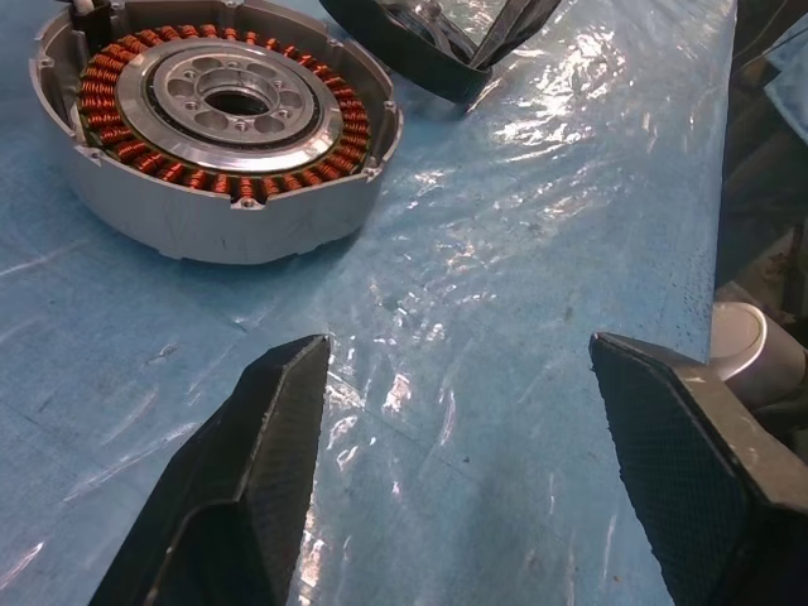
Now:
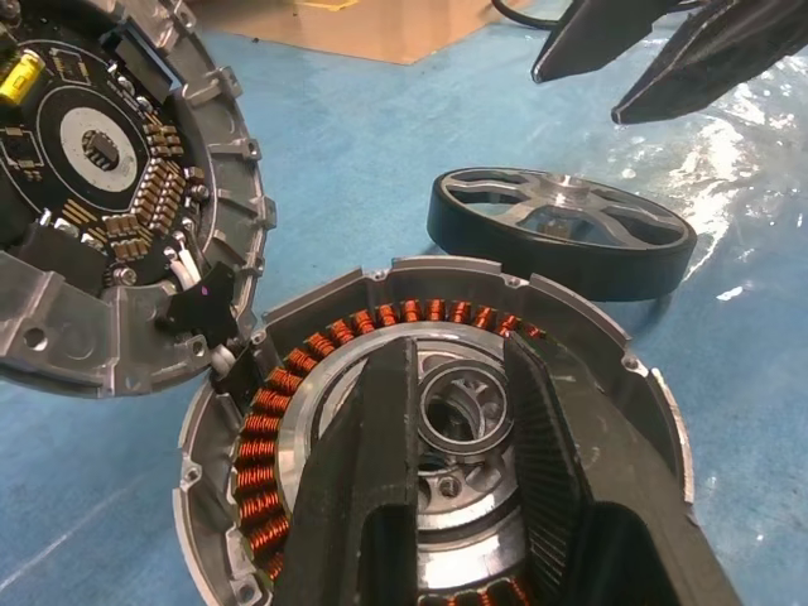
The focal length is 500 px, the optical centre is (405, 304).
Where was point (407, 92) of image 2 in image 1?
out of view
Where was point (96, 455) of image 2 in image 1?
out of view
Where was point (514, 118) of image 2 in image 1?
out of view
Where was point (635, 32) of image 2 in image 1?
out of view
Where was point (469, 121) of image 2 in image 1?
out of view
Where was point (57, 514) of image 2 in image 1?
out of view
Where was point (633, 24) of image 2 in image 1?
out of view
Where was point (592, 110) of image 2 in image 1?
out of view
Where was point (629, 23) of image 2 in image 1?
out of view
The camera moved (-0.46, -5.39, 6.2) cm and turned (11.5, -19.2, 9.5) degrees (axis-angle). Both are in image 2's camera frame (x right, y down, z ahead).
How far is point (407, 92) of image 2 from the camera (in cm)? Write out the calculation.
Same point in image 1: out of view, so can't triangulate
Depth ≈ 29.7 cm
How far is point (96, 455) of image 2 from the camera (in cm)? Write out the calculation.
Same point in image 1: out of view, so can't triangulate
Depth ≈ 12.9 cm
